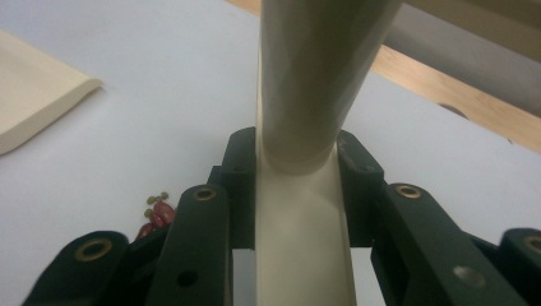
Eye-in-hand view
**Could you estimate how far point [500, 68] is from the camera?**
Roughly 150.9 cm.

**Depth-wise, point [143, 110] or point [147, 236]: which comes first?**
Point [147, 236].

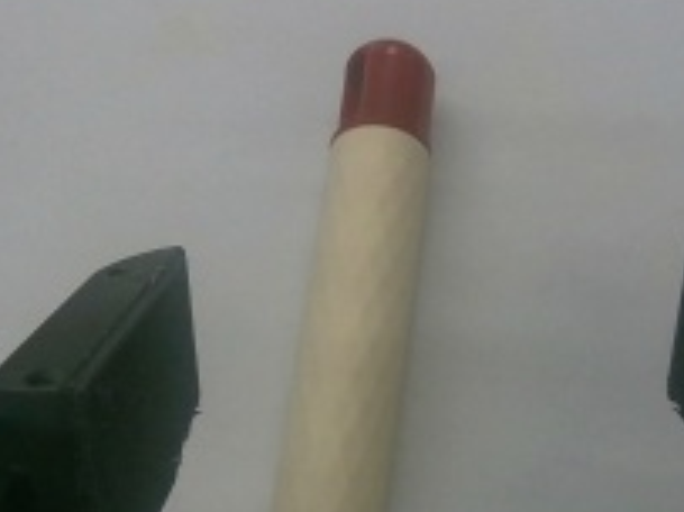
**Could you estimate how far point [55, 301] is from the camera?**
Roughly 18.4 cm.

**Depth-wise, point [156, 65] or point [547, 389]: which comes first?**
Point [547, 389].

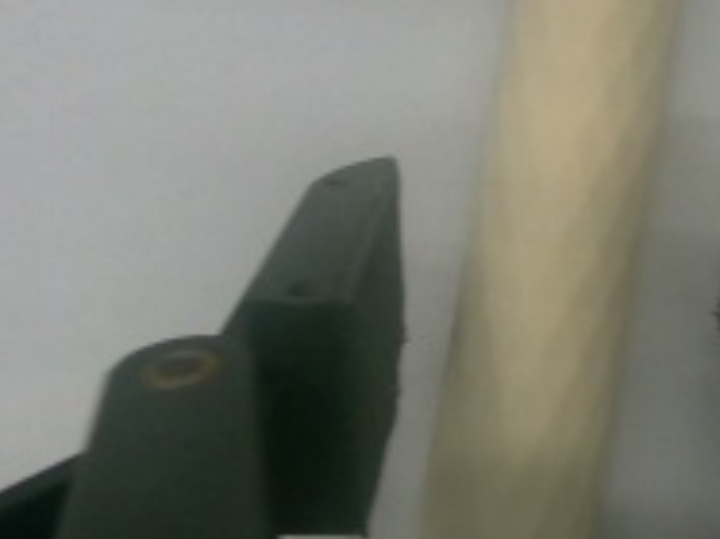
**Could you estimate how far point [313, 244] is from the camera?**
Roughly 8.3 cm.

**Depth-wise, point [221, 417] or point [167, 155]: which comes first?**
Point [221, 417].

